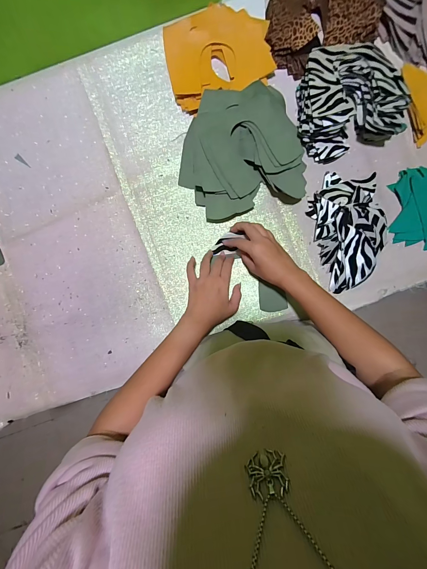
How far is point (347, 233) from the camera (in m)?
0.453
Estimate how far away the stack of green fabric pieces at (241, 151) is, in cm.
48.2
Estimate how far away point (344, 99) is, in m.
0.445
